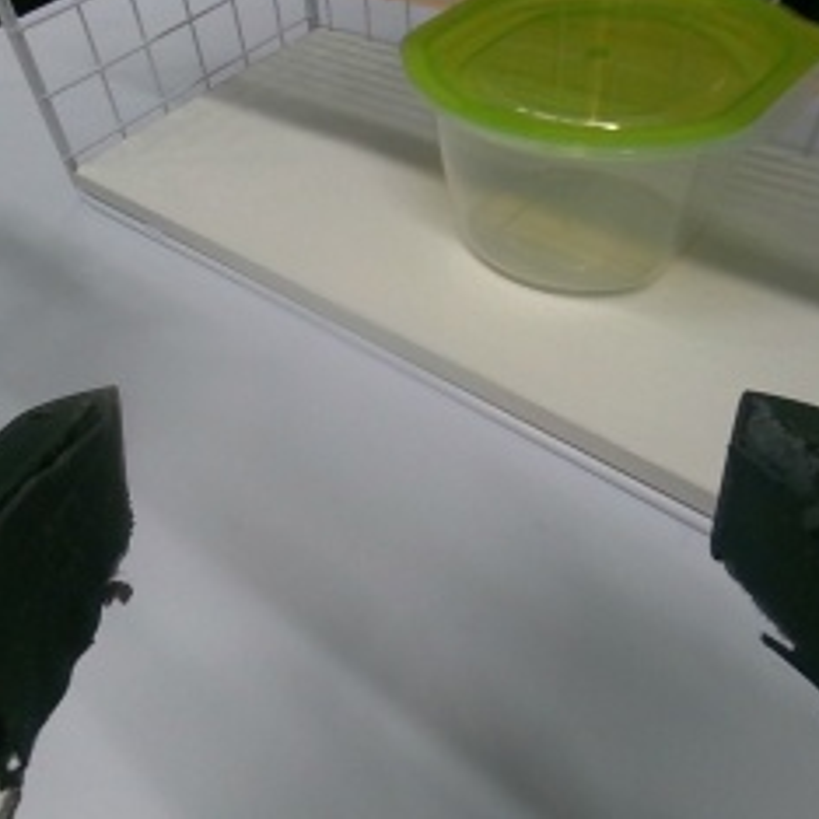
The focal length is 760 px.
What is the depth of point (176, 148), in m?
0.318
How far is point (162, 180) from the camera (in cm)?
30.3
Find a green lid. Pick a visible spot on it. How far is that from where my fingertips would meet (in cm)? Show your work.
Where the fingertips would meet: at (405, 442), depth ≈ 11.2 cm
Green lid: at (610, 64), depth ≈ 22.6 cm
Ahead = object depth - fingertip depth = 22.6 - 11.2 = 11.4 cm
Right of the fingertips ≈ 7.0 cm
Down from the fingertips ≈ -10.6 cm
Straight-line distance = √(ahead² + right² + down²) = √(11.4² + 7.0² + (-10.6)²) = 17.1 cm
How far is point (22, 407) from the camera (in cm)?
24.7
